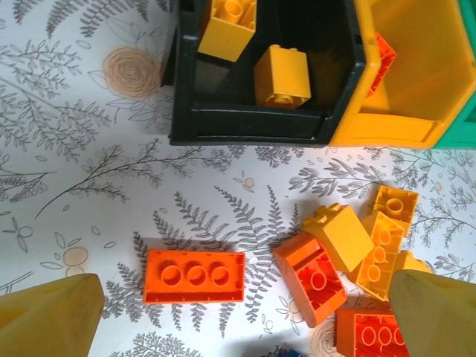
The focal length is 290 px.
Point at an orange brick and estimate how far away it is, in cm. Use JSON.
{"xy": [195, 276], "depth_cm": 18.4}
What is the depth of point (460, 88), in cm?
23.8
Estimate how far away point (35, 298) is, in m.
0.074
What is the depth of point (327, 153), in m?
0.259
